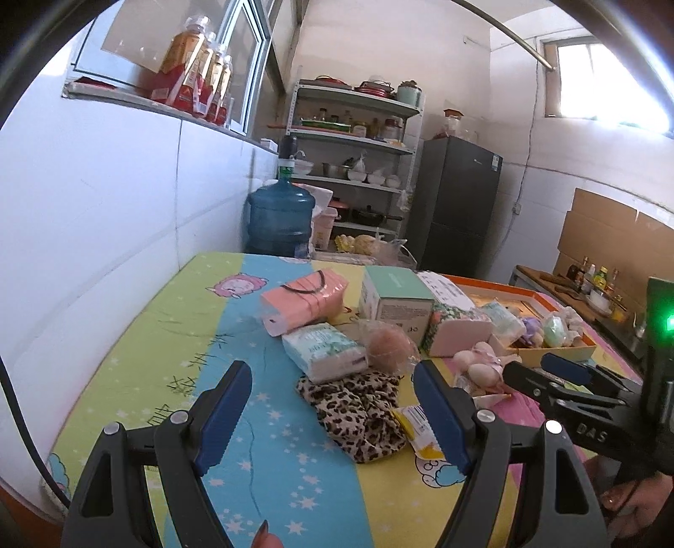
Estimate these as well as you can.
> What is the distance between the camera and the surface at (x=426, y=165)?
1.902 m
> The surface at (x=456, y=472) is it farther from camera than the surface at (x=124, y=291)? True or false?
false
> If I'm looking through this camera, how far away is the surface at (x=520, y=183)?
1.611 m
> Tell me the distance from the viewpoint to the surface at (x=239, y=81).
0.734 m
